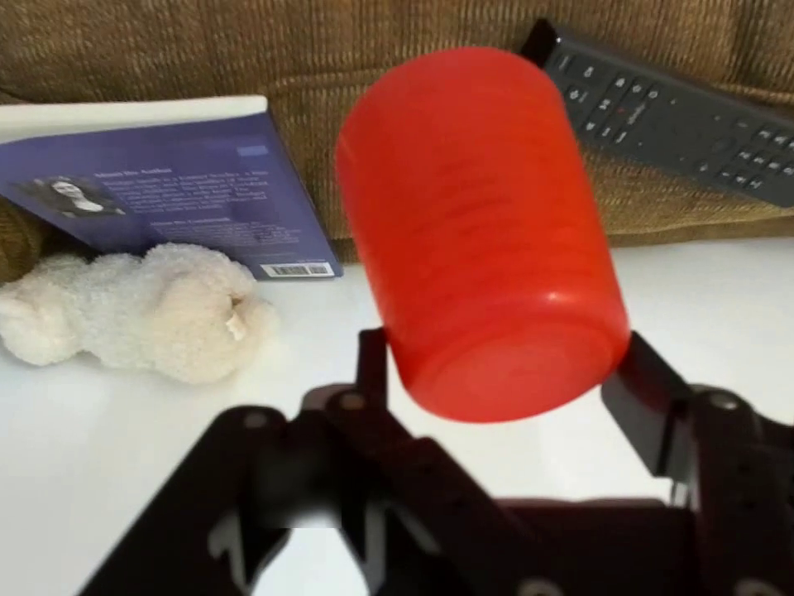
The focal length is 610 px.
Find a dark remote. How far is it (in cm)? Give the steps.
Position in the image: (692, 124)
Edge pixels: (665, 173), (699, 86)
Apparent size = √((699 − 665)² + (173 − 86)²) = 93 px
True size ≈ 4.8 cm
Depth = focal length × true size / apparent size = 610 × 4.8 / 93 = 31.5 cm
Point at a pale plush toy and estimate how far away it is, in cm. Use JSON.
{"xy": [130, 310], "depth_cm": 36.5}
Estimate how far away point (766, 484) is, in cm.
9.1
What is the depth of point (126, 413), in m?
0.430
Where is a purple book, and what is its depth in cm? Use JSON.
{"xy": [198, 182], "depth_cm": 32.0}
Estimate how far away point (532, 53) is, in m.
0.287
